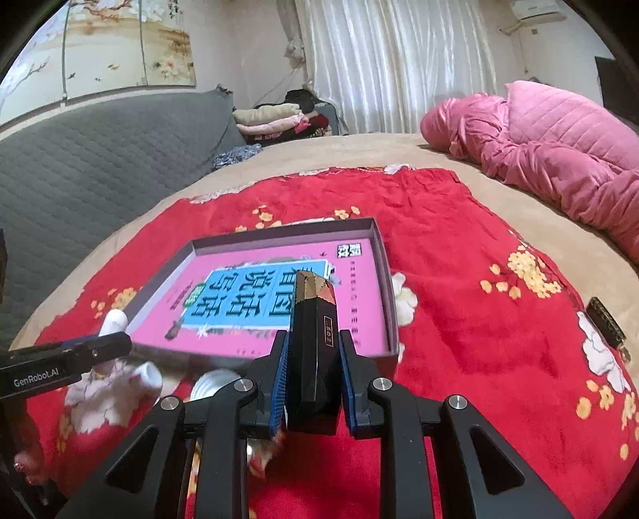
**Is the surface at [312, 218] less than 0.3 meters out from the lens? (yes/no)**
No.

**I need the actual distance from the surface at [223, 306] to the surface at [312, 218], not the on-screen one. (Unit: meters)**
0.219 meters.

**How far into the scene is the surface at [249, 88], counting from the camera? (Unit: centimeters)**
208.6 centimeters.

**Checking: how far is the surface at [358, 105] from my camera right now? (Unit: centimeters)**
218.5 centimeters.

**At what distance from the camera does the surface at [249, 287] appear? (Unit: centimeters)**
28.7 centimeters.

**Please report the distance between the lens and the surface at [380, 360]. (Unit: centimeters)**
14.8 centimeters.

